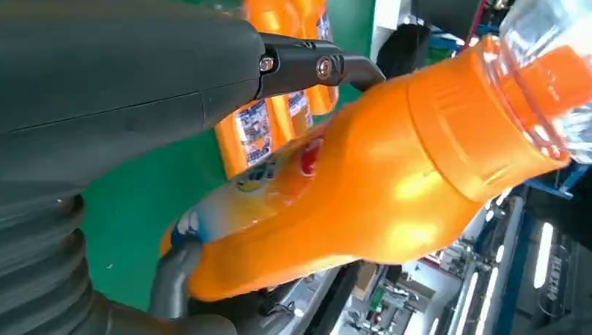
the spot at (x=385, y=18) camera distance (millimeters) = 787
the spot at (x=472, y=11) z distance from camera (millimeters) = 831
range to the spot at (x=172, y=210) (millimeters) = 404
the spot at (x=184, y=147) distance from viewpoint (millimeters) = 389
